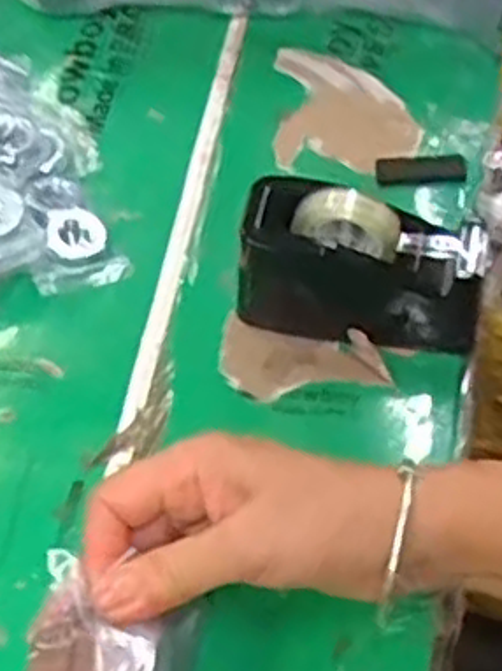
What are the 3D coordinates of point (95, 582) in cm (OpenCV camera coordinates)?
(-5.8, 9.2, 37.6)

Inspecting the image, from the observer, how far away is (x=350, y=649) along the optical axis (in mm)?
410

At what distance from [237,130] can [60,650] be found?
31.4 centimetres

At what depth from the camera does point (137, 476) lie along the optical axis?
38.9 cm

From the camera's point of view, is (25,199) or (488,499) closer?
(488,499)

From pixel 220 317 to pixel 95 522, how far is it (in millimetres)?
146

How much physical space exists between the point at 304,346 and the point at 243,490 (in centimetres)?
12.5

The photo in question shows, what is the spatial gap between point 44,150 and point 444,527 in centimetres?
30.9

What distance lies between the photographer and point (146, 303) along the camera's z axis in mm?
508

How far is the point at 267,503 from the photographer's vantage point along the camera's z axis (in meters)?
0.374

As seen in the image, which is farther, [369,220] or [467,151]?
[467,151]

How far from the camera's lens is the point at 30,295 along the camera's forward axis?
1.648 ft

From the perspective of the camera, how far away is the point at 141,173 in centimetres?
54.9

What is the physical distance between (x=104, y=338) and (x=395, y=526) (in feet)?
0.631

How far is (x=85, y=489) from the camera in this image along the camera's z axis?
45.9 centimetres

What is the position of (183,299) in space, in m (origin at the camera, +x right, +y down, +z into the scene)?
(-0.033, -0.017, 0.507)

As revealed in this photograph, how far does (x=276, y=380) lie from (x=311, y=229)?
7.5 centimetres

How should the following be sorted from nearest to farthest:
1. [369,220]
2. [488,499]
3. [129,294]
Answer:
[488,499], [369,220], [129,294]

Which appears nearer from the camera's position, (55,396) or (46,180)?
(55,396)

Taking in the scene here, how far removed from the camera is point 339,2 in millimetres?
599

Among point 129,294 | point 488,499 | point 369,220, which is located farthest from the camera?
point 129,294

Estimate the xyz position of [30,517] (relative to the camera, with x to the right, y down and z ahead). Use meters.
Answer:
(-0.098, 0.081, 0.452)

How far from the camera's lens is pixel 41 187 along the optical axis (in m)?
0.534
